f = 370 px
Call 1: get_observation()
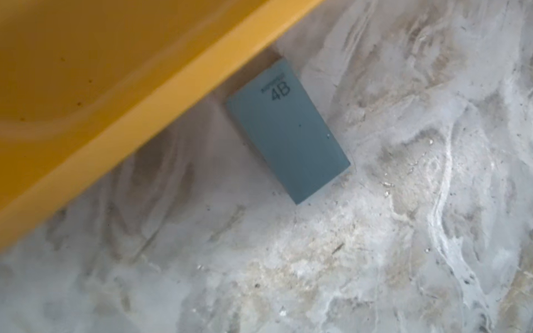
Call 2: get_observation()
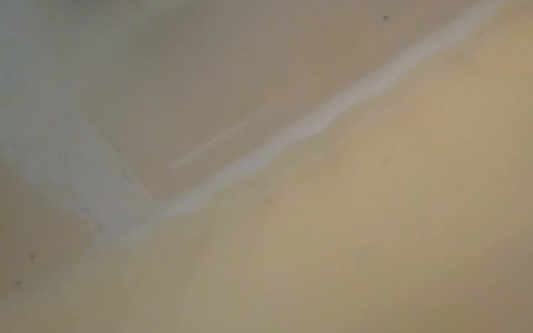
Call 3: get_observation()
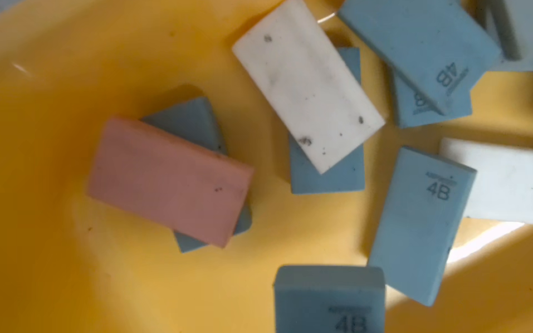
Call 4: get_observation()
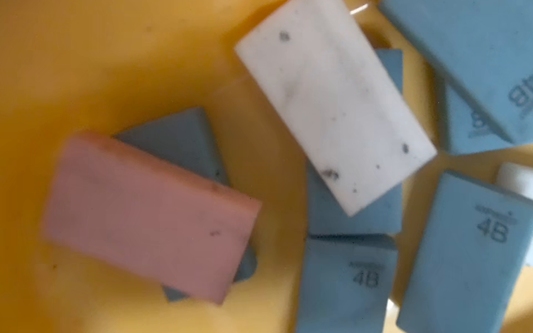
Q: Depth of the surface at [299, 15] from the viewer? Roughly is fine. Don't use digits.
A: Eight centimetres
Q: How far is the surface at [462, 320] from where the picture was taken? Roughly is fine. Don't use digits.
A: Nine centimetres
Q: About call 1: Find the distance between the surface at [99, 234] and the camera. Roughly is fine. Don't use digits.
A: Fifteen centimetres
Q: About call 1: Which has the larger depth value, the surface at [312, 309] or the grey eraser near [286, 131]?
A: The surface at [312, 309]
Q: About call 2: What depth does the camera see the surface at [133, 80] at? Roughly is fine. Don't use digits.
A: Eight centimetres
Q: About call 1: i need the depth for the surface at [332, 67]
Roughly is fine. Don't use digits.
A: Fourteen centimetres
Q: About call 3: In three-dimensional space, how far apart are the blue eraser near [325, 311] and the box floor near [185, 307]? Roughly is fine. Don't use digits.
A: Eight centimetres
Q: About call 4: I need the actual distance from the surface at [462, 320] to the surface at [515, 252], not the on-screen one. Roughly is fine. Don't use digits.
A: Two centimetres
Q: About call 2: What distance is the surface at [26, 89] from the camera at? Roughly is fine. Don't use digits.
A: Nine centimetres
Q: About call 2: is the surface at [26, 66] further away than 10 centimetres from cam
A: Nope
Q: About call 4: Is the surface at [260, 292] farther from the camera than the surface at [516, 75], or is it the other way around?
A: The surface at [260, 292]
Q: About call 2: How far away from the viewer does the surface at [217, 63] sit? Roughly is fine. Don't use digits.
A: Eight centimetres
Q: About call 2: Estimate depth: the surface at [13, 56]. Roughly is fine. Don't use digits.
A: Eight centimetres
